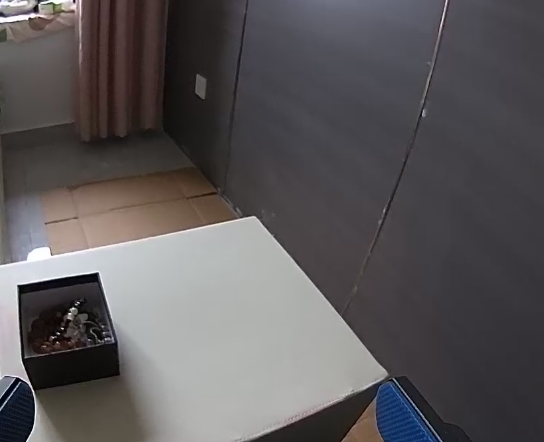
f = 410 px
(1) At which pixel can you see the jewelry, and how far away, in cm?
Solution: (x=67, y=327), 40.2 centimetres
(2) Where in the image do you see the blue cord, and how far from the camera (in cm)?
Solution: not in frame
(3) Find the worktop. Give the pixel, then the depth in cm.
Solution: (x=233, y=330), 49.6 centimetres
